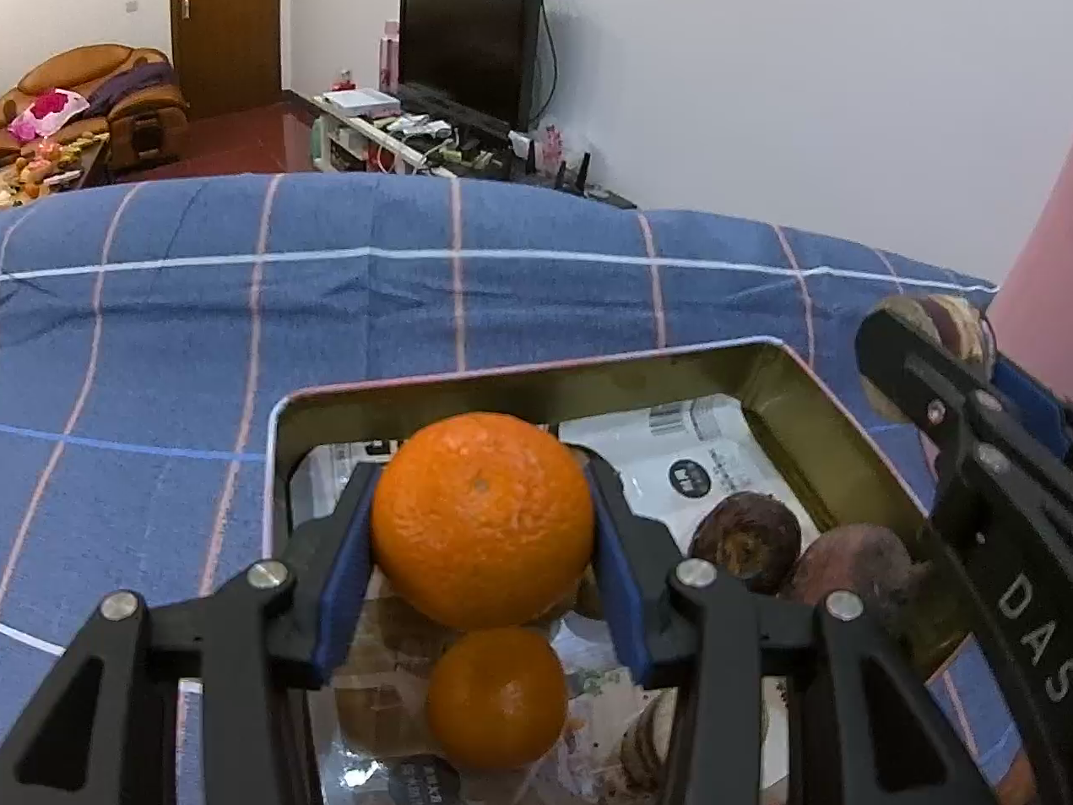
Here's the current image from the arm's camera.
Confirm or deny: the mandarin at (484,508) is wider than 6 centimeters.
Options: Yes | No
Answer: No
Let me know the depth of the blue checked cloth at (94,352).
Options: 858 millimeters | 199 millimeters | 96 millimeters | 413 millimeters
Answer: 199 millimeters
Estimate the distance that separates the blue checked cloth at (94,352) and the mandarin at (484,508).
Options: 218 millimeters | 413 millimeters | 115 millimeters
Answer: 218 millimeters
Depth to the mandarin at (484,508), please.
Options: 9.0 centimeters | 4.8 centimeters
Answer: 9.0 centimeters
